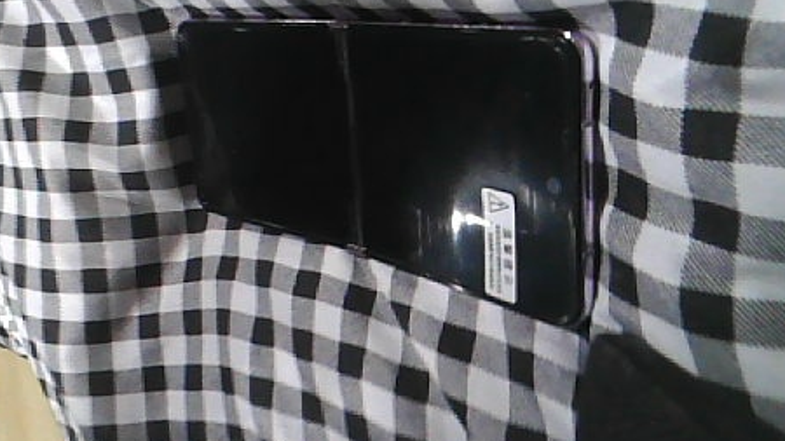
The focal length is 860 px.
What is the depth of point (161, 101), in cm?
32.5
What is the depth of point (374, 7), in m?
0.239
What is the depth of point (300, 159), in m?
0.284
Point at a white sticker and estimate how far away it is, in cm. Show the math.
Pixel: (499, 239)
Edge pixels: (498, 190), (501, 300)
Span in the image = sqrt((501 - 498)^2 + (300 - 190)^2) = 110 px
True span ≈ 3.0 cm
Distance from the camera = focal length * true span / span in the image = 860 * 3.0 / 110 = 23.5 cm
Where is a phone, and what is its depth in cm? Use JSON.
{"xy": [384, 171], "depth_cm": 25.6}
